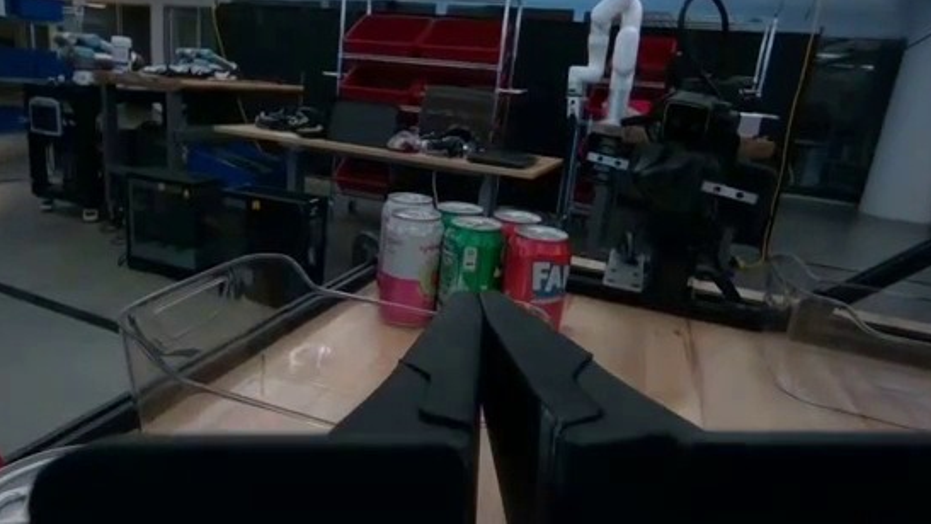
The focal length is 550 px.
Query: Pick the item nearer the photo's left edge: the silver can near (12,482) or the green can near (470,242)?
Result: the silver can
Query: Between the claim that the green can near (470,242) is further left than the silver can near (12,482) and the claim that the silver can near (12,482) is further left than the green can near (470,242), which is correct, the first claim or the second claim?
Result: the second claim
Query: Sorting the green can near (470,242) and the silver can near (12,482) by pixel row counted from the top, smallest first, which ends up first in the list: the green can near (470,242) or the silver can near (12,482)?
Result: the green can
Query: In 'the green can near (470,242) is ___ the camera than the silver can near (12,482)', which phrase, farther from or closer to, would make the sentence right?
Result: farther from
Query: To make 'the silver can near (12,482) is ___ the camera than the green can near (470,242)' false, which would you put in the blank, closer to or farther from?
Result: farther from
